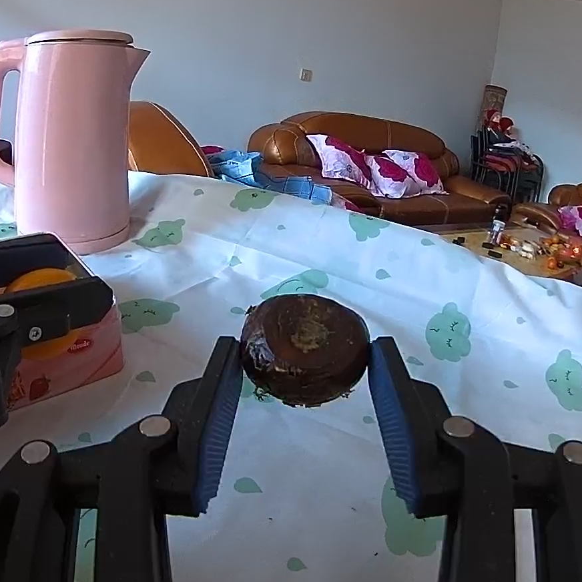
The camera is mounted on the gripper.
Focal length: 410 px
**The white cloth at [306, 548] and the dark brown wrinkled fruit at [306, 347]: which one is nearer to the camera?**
dark brown wrinkled fruit

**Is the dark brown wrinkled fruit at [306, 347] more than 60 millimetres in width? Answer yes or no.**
no

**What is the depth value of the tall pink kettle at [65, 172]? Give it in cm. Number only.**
35.5

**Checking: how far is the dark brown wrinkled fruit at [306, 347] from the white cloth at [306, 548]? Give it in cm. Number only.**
11.4

